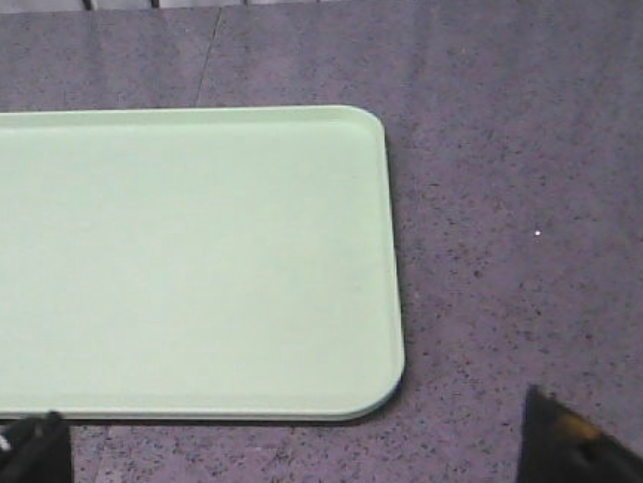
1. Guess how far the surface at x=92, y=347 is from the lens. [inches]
Around 14.8 in.
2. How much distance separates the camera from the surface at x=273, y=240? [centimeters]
Around 43.6 cm.
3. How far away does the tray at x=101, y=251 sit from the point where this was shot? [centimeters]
Around 42.8 cm.
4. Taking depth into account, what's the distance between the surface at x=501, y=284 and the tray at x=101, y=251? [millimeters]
Around 230 mm.
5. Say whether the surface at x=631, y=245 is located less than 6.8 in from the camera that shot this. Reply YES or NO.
NO.
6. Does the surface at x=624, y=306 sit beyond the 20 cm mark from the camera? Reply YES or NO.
YES.
